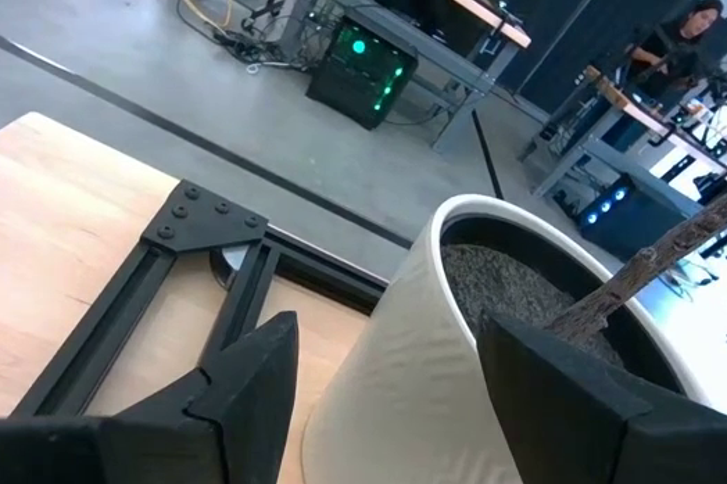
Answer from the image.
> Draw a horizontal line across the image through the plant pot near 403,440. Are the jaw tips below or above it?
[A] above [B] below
[A]
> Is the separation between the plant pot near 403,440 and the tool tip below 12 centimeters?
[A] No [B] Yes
[B]
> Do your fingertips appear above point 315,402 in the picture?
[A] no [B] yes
[B]
